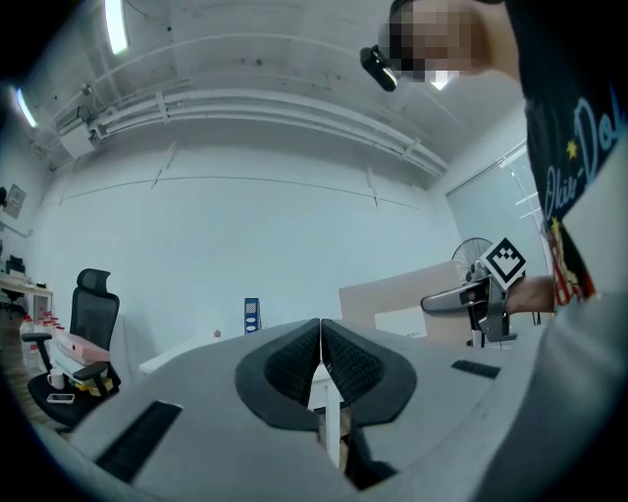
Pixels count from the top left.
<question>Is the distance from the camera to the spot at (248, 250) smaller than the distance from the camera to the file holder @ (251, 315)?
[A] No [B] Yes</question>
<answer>[A] No</answer>
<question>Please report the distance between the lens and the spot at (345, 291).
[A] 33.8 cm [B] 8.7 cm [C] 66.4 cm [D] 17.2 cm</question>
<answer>[A] 33.8 cm</answer>
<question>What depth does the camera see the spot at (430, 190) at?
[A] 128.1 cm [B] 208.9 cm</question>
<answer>[B] 208.9 cm</answer>
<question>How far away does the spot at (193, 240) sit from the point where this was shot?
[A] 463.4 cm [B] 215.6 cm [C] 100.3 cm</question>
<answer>[C] 100.3 cm</answer>
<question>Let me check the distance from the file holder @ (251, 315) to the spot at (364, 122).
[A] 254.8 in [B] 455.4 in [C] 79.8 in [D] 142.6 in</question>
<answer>[C] 79.8 in</answer>
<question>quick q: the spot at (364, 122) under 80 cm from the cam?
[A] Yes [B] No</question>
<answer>[B] No</answer>
